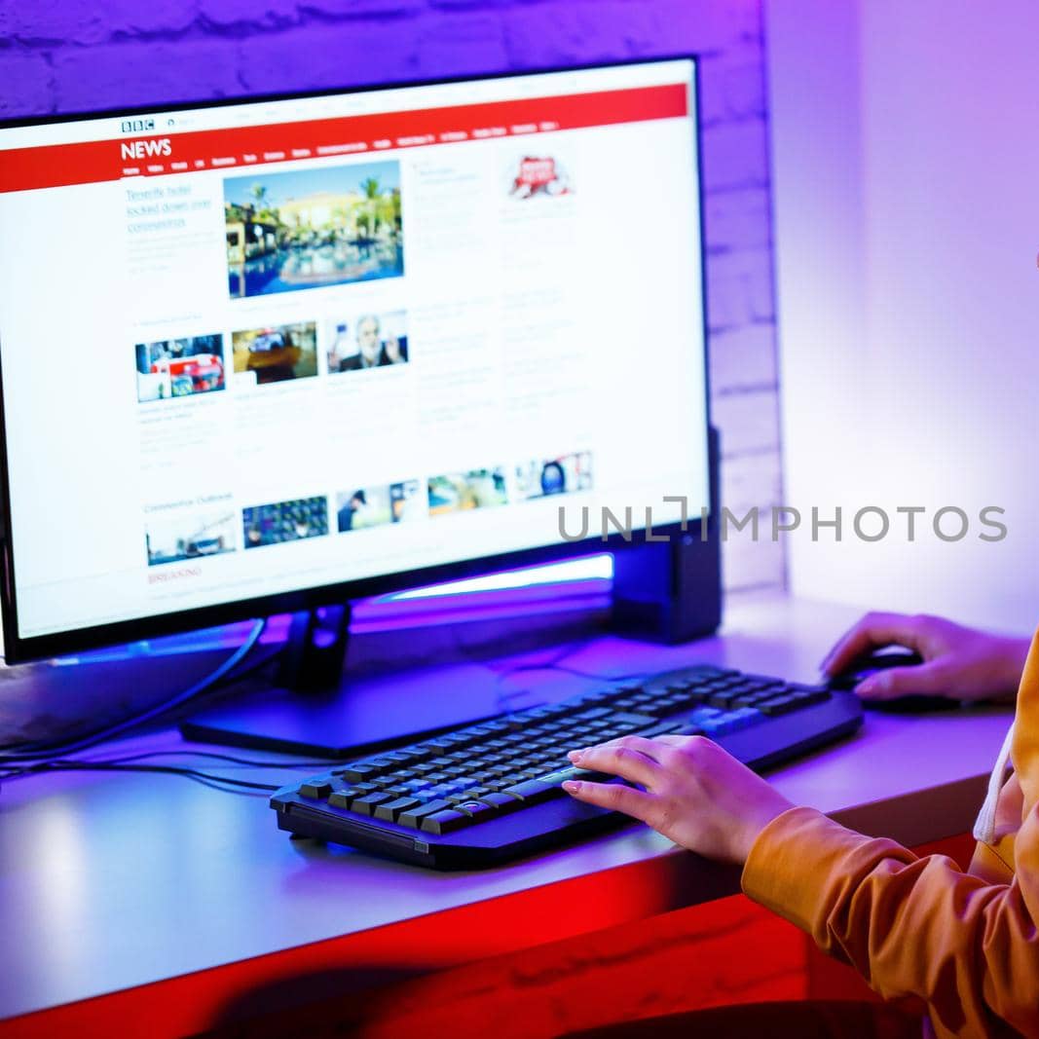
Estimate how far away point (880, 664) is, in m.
2.835
